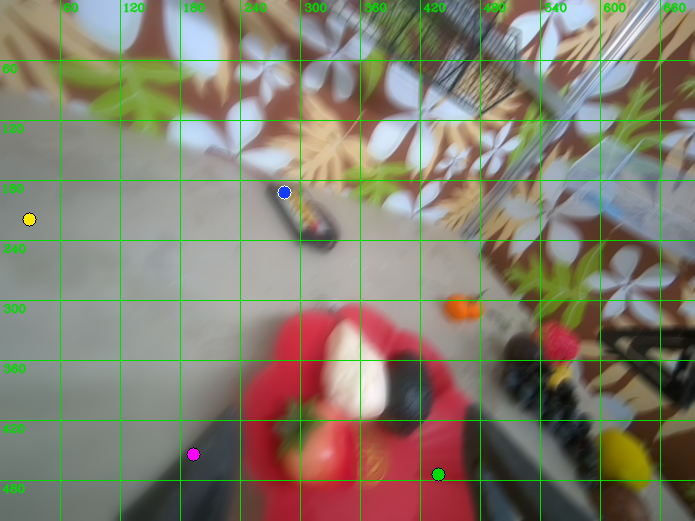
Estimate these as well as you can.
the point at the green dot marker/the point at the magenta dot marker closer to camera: the point at the magenta dot marker
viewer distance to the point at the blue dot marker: 0.538 m
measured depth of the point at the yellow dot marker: 0.297 m
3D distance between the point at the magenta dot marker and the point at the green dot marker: 0.300 m
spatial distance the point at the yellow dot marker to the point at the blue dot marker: 0.324 m
